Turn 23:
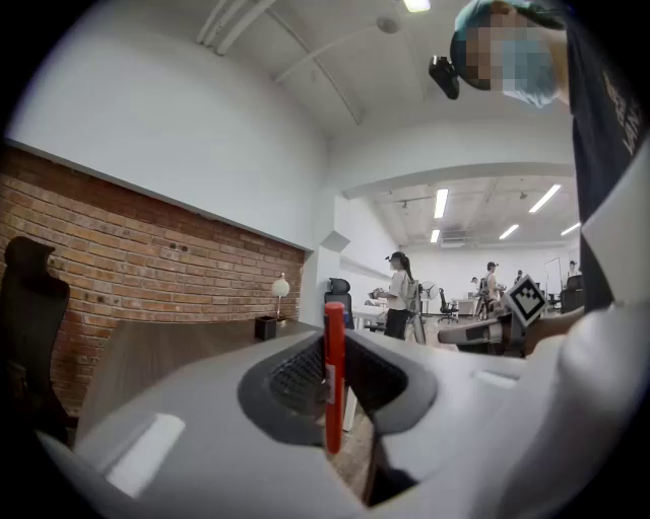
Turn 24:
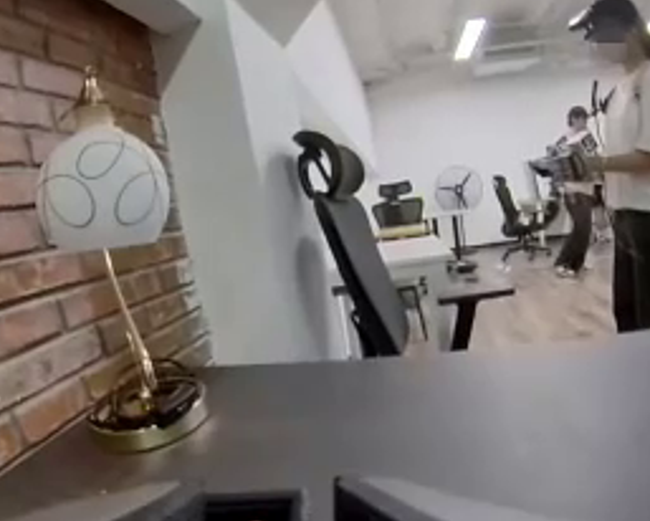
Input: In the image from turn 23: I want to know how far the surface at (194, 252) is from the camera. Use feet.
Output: 2.5 feet.
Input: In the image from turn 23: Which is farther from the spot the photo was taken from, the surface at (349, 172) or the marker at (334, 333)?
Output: The surface at (349, 172).
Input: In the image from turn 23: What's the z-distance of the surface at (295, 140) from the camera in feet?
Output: 4.4 feet.
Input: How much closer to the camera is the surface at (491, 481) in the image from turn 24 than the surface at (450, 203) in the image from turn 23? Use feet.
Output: 9.1 feet.
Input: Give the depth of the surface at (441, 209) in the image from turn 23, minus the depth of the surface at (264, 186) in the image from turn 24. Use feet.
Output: 7.0 feet.
